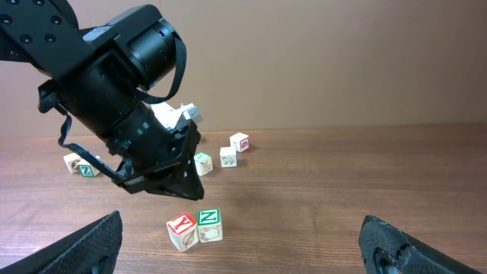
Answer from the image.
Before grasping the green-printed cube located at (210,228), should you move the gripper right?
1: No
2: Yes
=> 1
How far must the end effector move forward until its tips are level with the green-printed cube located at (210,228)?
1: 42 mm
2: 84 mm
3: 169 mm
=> 3
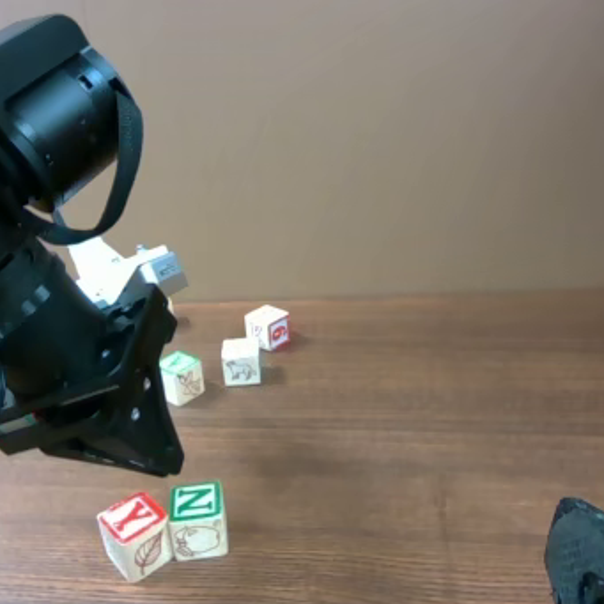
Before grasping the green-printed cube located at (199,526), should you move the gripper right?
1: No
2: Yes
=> 1
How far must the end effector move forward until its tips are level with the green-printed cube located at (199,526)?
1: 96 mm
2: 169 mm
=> 2
